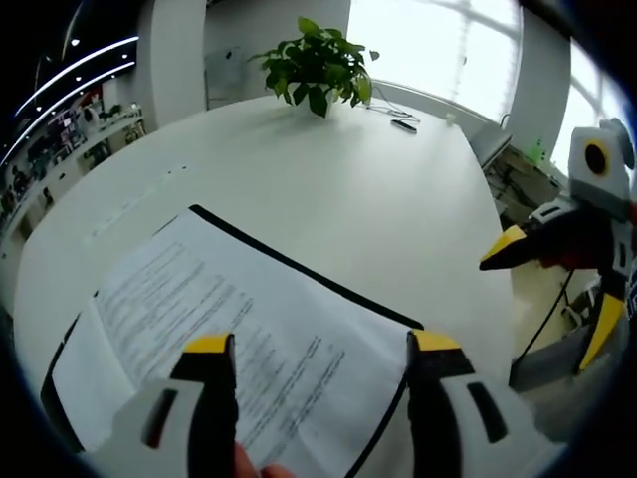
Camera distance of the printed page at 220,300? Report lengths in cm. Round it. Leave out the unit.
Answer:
16
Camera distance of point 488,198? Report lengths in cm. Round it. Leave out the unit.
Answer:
36
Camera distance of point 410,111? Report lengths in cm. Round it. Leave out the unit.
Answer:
114
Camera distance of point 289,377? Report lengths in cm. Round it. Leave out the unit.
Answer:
12
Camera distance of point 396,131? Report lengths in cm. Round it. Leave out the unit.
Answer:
61
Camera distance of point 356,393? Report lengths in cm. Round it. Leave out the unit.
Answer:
11
